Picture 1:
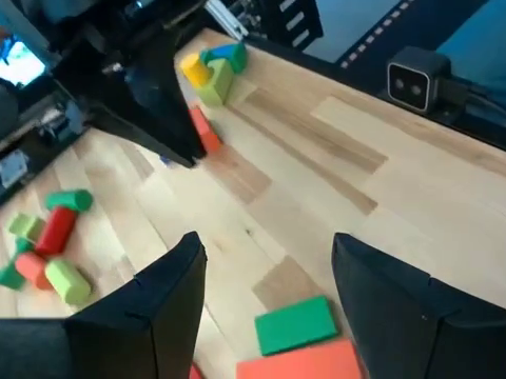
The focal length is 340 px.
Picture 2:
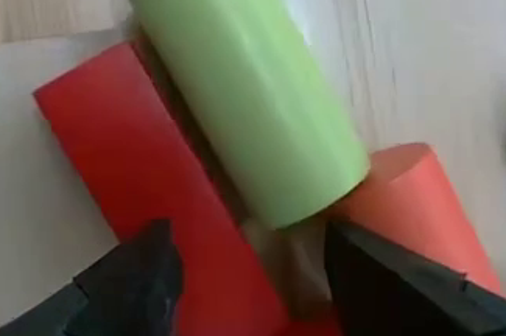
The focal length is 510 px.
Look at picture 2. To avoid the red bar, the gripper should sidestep right.
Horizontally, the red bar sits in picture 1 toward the left.
